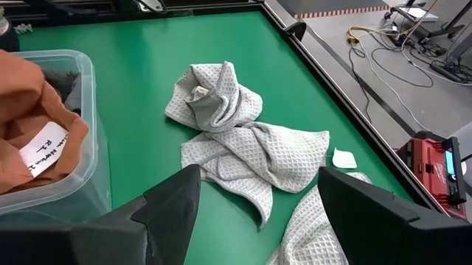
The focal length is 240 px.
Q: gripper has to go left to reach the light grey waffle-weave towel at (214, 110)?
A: yes
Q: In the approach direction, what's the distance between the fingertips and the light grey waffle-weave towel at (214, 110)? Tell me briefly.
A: 26.0 centimetres ahead.
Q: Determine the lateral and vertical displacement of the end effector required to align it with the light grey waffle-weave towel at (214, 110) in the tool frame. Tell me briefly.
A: Move the gripper 4.9 centimetres left and 3.9 centimetres down.
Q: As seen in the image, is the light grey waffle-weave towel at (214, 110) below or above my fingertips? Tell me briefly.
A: In the image, the light grey waffle-weave towel at (214, 110) is above the fingertips.
